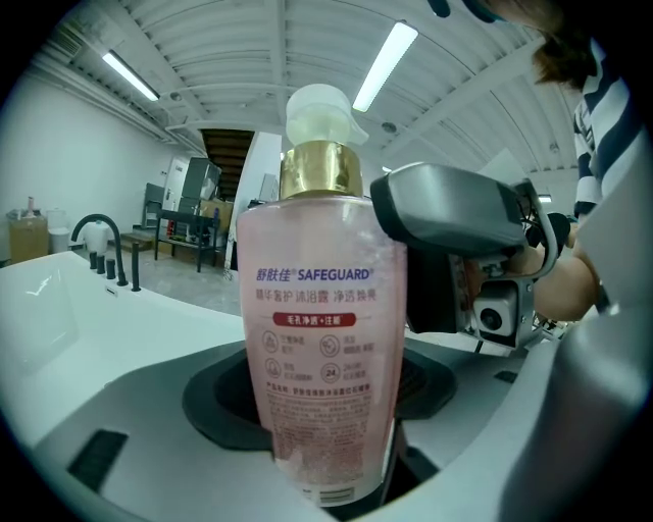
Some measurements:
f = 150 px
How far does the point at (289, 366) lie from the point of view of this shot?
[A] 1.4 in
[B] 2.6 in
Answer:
[B]
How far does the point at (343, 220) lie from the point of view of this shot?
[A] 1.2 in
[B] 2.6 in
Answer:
[B]
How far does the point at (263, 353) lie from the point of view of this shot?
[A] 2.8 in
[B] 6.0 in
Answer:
[A]
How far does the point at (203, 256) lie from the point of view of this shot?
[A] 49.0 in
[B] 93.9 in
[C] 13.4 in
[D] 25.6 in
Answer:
[B]
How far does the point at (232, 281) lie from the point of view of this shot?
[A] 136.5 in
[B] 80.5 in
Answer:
[B]
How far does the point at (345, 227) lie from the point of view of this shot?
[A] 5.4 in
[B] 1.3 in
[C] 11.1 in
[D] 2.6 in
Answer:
[D]
